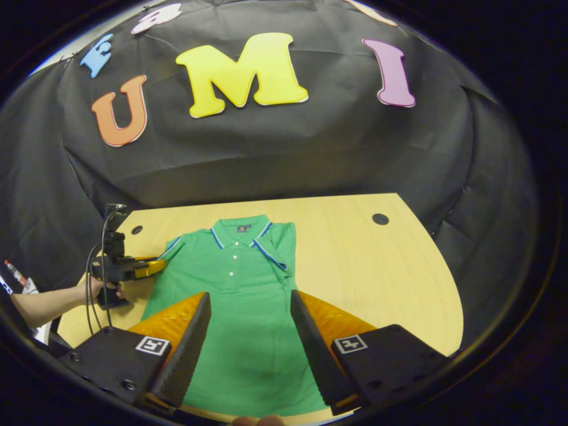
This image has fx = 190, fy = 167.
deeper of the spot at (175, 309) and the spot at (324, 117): the spot at (324, 117)
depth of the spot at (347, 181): 639 mm
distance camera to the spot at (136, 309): 303 mm
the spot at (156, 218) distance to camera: 633 mm
